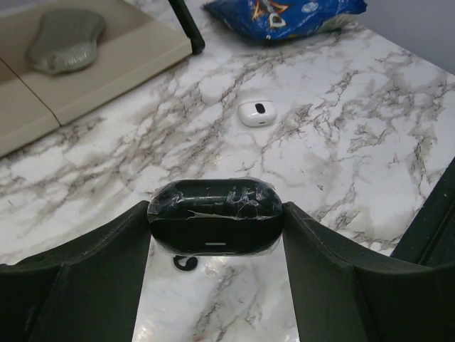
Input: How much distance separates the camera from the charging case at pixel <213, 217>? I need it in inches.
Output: Looking through the camera, the charging case at pixel <213, 217> is about 5.1 inches away.
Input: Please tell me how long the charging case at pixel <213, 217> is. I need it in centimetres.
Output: Based on the photo, the length of the charging case at pixel <213, 217> is estimated at 6.3 centimetres.
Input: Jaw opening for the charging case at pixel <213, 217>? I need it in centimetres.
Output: Edge to edge, the charging case at pixel <213, 217> spans 3.7 centimetres.
